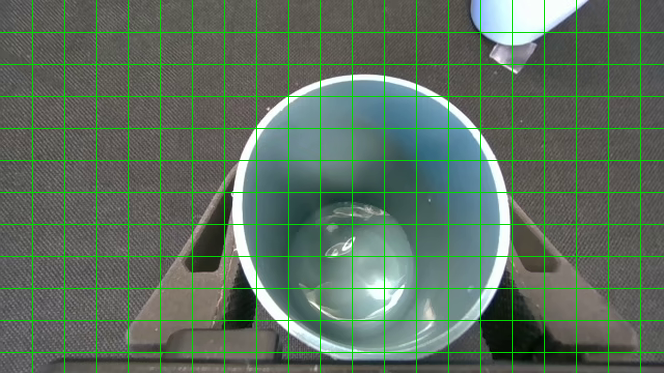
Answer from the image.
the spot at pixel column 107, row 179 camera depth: 20.1 centimetres.
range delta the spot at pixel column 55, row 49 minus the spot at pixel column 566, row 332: 16.3 centimetres.
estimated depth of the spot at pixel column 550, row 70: 22.1 centimetres.
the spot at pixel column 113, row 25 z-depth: 23.5 centimetres.
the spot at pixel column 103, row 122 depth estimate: 21.2 centimetres.
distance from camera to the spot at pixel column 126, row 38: 23.1 centimetres.
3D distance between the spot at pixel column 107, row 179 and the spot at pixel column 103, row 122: 4.0 centimetres.
